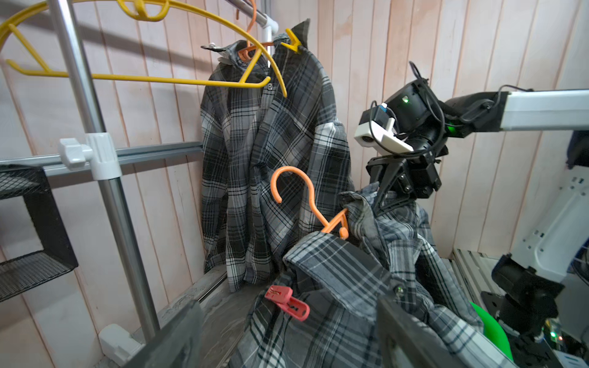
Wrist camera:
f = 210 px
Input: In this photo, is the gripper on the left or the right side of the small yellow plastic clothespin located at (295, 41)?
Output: Left
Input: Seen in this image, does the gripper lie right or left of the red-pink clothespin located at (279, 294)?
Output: Right
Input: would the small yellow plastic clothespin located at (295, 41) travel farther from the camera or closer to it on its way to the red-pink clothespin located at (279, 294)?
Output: Closer
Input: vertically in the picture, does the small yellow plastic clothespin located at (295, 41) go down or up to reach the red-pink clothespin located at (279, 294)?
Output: Down
